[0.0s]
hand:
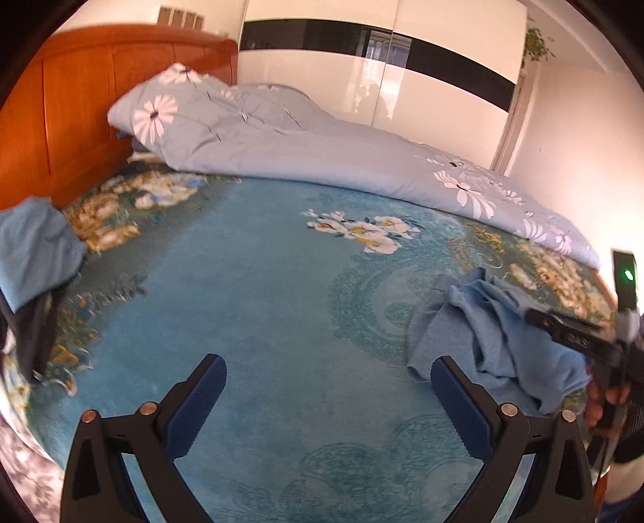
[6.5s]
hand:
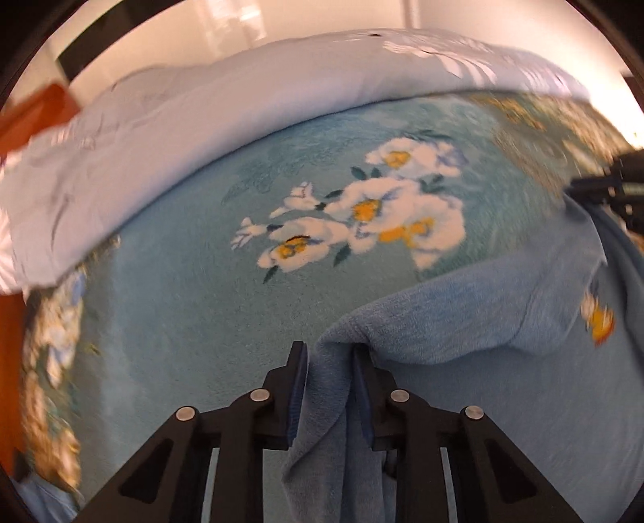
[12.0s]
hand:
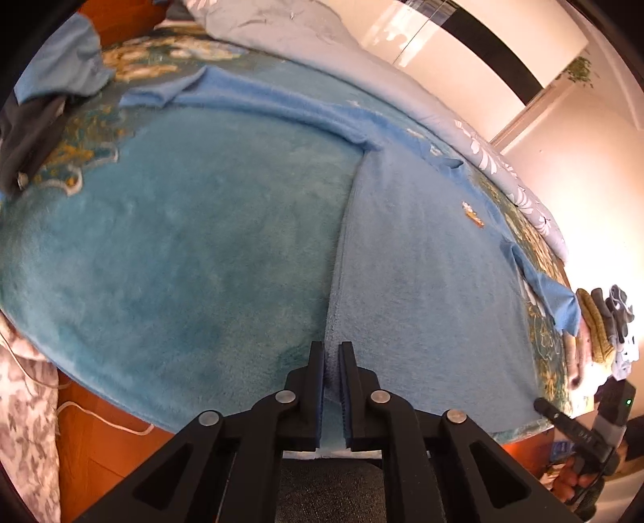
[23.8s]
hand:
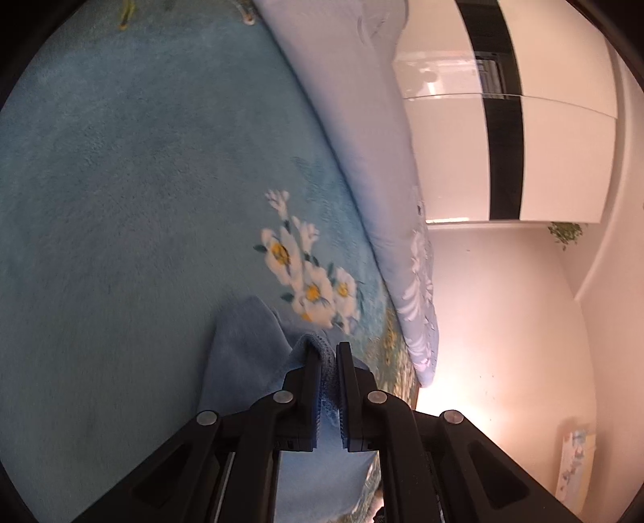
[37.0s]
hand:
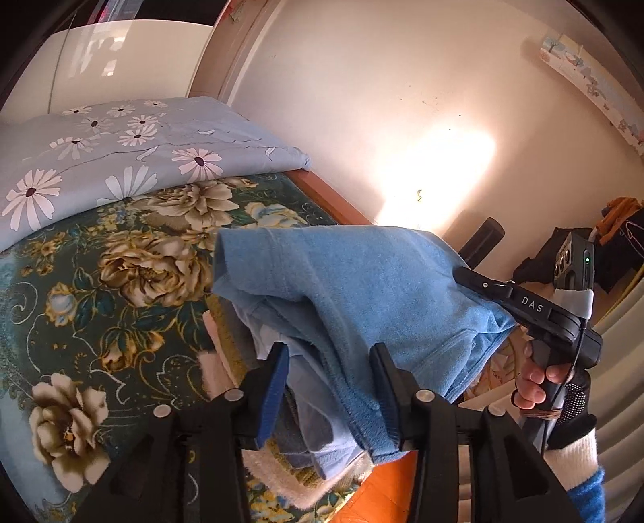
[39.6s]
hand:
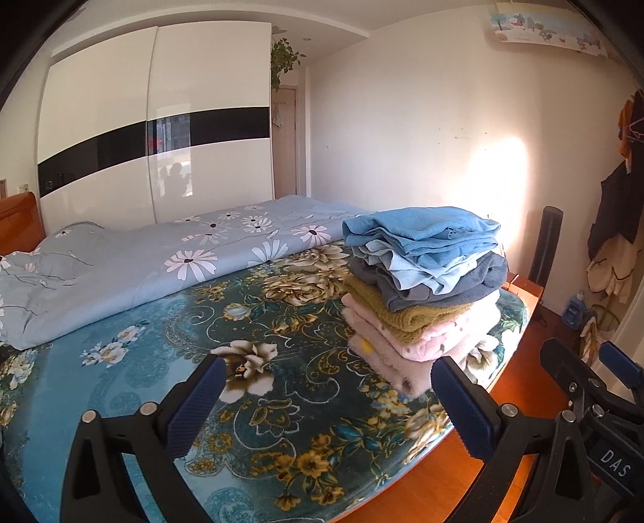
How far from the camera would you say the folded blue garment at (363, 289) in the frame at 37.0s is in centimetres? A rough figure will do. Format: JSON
{"value_cm": 15}
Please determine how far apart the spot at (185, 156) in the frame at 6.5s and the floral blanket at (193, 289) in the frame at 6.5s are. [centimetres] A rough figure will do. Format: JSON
{"value_cm": 18}
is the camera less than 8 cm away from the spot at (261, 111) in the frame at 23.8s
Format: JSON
{"value": false}
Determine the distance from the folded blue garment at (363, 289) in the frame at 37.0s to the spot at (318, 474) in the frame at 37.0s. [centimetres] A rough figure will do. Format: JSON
{"value_cm": 12}
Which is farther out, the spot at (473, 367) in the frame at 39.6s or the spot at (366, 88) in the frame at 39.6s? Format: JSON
{"value": "spot at (366, 88) in the frame at 39.6s"}
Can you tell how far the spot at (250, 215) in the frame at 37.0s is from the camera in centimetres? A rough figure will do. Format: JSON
{"value_cm": 54}
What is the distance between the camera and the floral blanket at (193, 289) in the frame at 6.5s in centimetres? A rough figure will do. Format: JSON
{"value_cm": 18}
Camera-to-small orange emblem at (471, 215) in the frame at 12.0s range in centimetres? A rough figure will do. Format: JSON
{"value_cm": 33}
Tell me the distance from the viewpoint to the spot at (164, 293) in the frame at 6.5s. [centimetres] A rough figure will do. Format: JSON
{"value_cm": 19}
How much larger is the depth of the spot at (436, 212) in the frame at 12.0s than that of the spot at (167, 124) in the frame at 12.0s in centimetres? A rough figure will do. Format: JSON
{"value_cm": 11}
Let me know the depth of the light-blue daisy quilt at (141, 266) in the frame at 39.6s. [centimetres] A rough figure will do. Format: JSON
{"value_cm": 72}
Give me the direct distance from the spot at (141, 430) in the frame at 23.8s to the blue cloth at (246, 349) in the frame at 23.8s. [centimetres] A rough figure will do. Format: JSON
{"value_cm": 9}
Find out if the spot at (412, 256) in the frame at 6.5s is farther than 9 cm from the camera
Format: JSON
{"value": true}
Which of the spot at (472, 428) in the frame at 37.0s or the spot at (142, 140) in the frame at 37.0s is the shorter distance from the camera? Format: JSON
{"value": "spot at (472, 428) in the frame at 37.0s"}
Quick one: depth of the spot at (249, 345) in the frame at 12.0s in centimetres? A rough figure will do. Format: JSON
{"value_cm": 12}
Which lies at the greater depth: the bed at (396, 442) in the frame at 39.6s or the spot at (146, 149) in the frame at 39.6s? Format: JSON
{"value": "spot at (146, 149) in the frame at 39.6s"}
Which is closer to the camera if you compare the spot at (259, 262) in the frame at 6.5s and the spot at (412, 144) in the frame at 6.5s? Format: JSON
{"value": "spot at (259, 262) in the frame at 6.5s"}
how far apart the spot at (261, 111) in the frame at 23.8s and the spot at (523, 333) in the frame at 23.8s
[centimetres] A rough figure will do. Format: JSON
{"value_cm": 286}
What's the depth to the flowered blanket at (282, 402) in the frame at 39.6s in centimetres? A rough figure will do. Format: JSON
{"value_cm": 36}
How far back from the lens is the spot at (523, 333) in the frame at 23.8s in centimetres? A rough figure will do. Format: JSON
{"value_cm": 194}
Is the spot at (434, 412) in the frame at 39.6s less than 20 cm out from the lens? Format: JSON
{"value": false}
